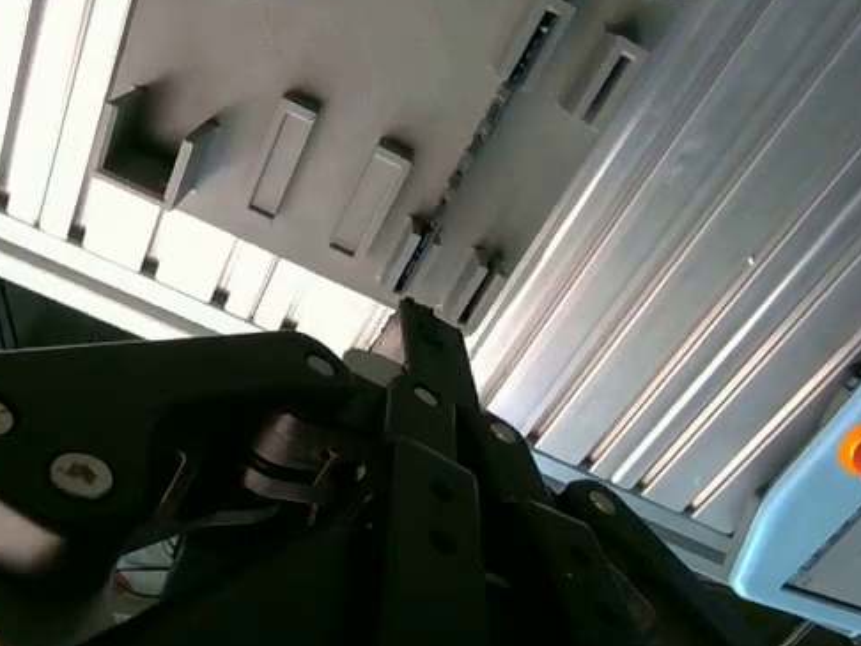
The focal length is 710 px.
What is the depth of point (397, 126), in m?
0.322
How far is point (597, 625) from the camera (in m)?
0.085
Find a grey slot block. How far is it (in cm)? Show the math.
Position in the image: (390, 165)
Opposite edges: (344, 254), (398, 146)
Apparent size = √((398 - 344)² + (254 - 146)²) = 121 px
True size ≈ 5.7 cm
Distance from the camera = focal length × true size / apparent size = 710 × 5.7 / 121 = 33.4 cm
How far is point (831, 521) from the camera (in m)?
0.391
